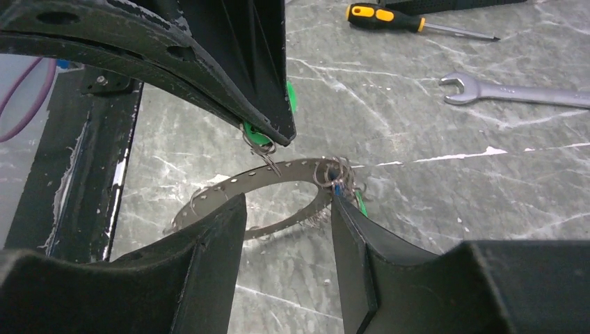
> If a robot asked for the leftmost of the silver wrench at column 476, row 90 and the screwdriver at column 369, row 17 picked the silver wrench at column 476, row 90, did it make a mistake?
yes
> If your eyes travel down the frame, which of the silver wrench at column 476, row 90 or the screwdriver at column 369, row 17 is the final one they meet?
the silver wrench
> To tow the silver wrench at column 476, row 90 closer to the centre of the photo, which side of it should the rope be tied to, left or right?
left
